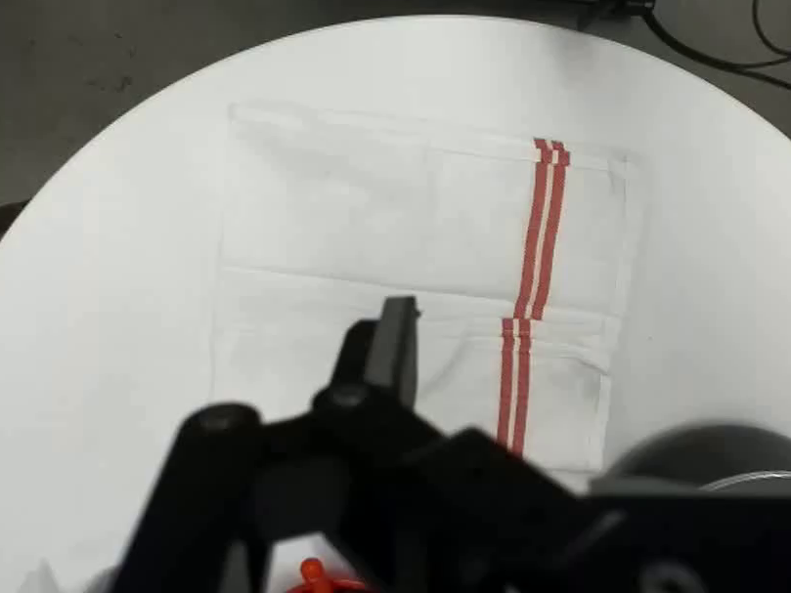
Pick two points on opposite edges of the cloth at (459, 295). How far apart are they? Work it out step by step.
Physical size ≈ 33.9 cm
Edges: (220, 260), (620, 320)
Apparent size = √((620 − 220)² + (320 − 260)²) = 404 px
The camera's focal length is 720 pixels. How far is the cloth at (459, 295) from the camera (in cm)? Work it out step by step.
Depth = focal length × physical size / apparent size = 720 × 33.9 / 404 = 60.4 cm
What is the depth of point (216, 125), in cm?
56.8
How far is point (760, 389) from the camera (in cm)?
63.4
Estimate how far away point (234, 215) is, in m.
0.584
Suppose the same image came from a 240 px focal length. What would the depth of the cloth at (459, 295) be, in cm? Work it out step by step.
Depth = focal length × physical size / apparent size = 240 × 33.9 / 404 = 20.1 cm
